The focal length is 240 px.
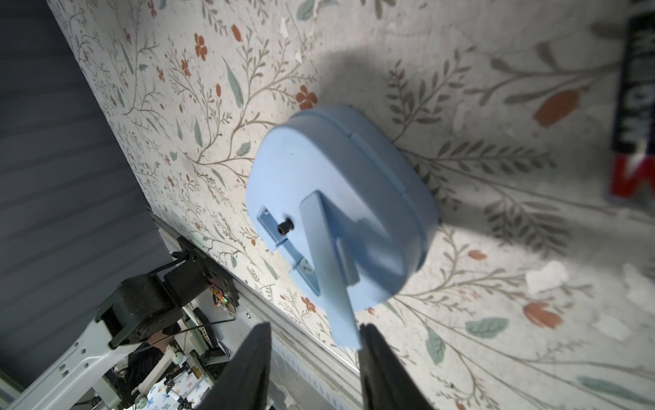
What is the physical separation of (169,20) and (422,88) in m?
0.207

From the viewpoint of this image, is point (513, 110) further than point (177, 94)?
No

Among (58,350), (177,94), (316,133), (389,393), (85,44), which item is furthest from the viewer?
(58,350)

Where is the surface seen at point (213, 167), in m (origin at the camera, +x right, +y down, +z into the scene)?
(-0.123, -0.037, 0.247)

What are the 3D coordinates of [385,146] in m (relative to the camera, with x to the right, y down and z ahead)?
(0.026, -0.025, 0.106)

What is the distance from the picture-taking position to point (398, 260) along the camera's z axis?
0.297ft

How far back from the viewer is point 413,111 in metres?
0.101

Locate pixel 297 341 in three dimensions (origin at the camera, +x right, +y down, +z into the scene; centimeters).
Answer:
(-4.1, 16.8, 31.4)

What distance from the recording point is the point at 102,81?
366mm

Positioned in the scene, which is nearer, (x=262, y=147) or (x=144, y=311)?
(x=262, y=147)

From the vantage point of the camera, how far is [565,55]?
0.230ft

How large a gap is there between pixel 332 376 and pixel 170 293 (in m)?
0.297

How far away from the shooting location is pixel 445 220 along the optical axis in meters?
0.114

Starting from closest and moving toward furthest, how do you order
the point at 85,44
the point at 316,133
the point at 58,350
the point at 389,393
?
the point at 389,393 → the point at 316,133 → the point at 85,44 → the point at 58,350

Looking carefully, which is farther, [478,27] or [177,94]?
[177,94]

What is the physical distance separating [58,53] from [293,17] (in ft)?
2.043

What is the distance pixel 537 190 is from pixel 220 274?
0.408 metres

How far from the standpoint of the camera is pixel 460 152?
0.320 ft

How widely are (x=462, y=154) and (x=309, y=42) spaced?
0.283ft

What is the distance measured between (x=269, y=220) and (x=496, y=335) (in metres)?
0.134

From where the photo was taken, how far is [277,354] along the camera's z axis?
391 millimetres

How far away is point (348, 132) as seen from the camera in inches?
3.95

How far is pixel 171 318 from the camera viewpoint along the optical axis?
376 millimetres
